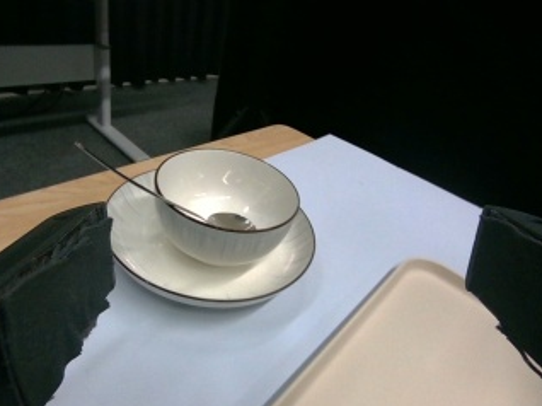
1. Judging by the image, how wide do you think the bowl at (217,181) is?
10.8 centimeters.
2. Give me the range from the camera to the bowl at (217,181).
33.3 centimeters.
